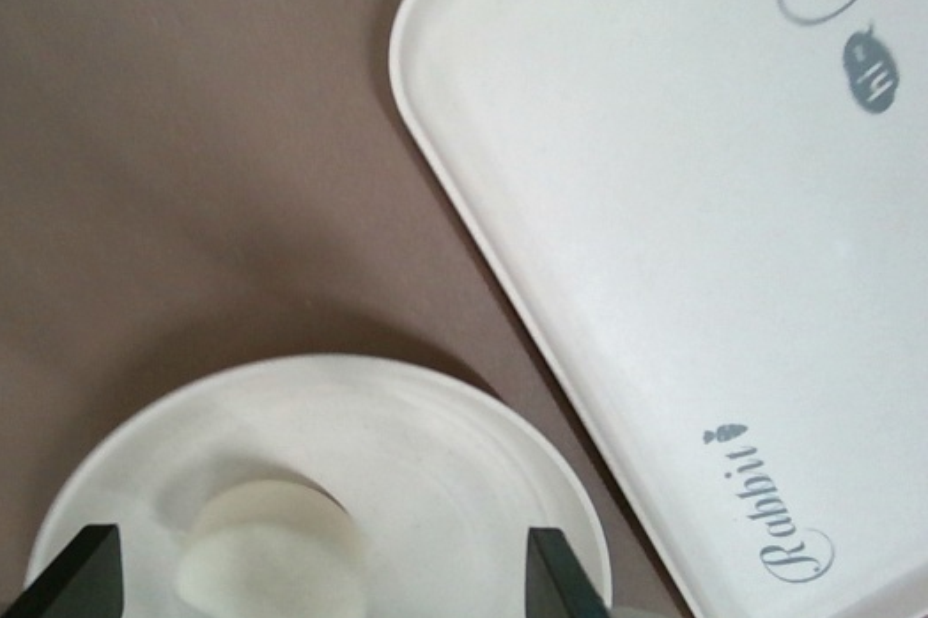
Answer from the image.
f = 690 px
If you read the photo like a line of English text, does the tray at (663, 75) come before or after the middle?
after
Which side of the frame, right or left, is free of the tray at (663, 75)?
left
